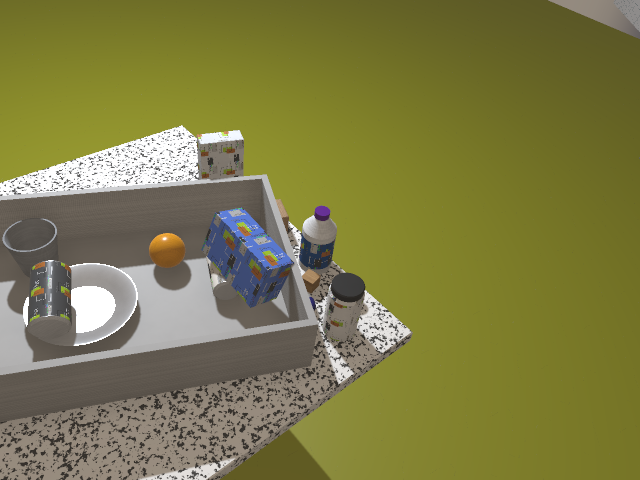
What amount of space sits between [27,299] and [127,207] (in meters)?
0.251

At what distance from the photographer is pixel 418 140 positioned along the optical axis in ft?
9.836

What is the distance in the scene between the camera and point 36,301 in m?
0.910

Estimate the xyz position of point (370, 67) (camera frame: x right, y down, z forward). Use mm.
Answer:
(323, -1103, 3560)

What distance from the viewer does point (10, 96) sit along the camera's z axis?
2861 mm

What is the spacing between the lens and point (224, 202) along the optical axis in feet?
3.853

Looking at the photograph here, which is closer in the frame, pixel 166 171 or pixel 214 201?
pixel 214 201

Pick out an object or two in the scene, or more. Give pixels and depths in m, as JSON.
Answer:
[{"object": "bottle", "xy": [317, 241], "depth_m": 1.079}, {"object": "block", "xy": [311, 280], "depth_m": 1.091}]

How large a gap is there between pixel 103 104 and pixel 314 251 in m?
2.247

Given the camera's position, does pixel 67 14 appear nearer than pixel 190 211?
No

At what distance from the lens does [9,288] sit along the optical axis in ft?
3.368

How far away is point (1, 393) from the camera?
0.801m

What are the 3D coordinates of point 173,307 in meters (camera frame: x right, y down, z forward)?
(-0.273, 0.126, 1.037)

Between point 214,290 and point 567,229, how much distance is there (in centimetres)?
206.1

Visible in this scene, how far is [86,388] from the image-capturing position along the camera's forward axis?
2.783 ft

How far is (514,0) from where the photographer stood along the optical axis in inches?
188.46

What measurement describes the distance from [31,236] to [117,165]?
32.2cm
